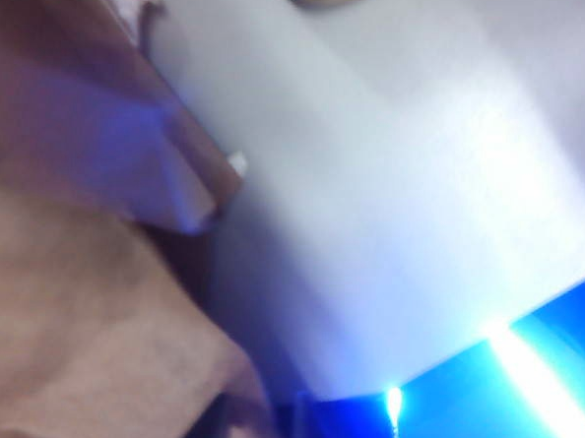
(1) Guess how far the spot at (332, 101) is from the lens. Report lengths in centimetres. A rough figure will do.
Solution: 15
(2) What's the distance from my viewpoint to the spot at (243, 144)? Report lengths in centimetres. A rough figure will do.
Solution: 16
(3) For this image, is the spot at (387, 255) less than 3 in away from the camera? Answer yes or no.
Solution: no
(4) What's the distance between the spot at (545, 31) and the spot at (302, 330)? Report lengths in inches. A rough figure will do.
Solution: 5
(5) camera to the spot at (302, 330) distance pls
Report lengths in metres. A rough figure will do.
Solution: 0.17
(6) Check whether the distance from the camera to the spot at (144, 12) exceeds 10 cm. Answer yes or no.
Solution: yes
